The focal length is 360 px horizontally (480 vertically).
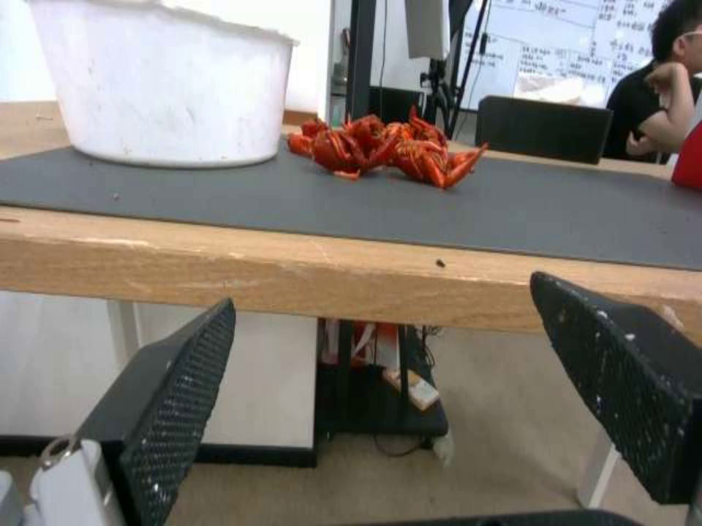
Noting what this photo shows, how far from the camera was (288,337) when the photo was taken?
0.946m

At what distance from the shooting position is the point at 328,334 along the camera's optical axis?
117.0 centimetres

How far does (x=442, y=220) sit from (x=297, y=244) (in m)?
0.106

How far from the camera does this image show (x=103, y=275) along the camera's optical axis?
16.3 cm

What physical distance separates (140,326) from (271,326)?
335 mm

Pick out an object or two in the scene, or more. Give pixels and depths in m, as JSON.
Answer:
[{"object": "dark mat", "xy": [511, 212], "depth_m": 0.278}, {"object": "white bowl", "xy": [167, 88], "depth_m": 0.256}]

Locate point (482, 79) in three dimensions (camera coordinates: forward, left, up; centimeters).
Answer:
(259.7, -98.8, 107.1)

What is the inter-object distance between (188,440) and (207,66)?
0.775 feet

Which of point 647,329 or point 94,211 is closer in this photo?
point 647,329

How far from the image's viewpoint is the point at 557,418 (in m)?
1.316

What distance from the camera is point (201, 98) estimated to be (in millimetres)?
267

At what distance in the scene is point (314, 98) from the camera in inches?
29.19

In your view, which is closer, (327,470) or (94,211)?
(94,211)

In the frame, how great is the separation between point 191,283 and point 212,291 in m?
0.010

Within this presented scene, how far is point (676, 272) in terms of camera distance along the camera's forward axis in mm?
206

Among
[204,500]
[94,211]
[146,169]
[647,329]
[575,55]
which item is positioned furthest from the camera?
[575,55]

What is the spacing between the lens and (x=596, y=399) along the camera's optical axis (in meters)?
0.088

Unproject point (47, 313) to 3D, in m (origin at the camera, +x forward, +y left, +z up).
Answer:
(0.915, 0.787, -0.082)
